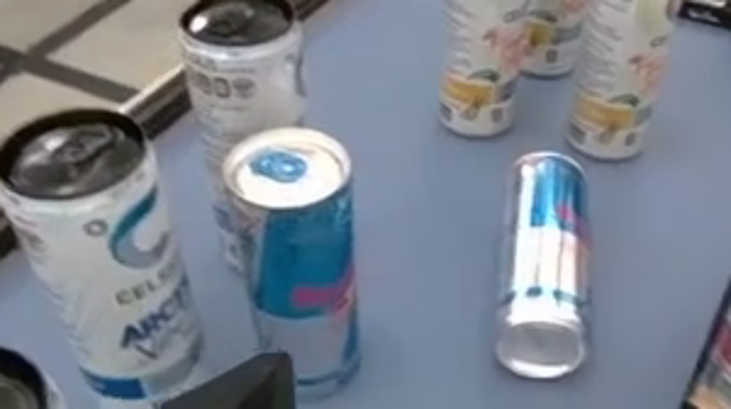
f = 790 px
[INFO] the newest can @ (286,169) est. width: 5 cm.
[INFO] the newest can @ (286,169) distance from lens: 33 cm.
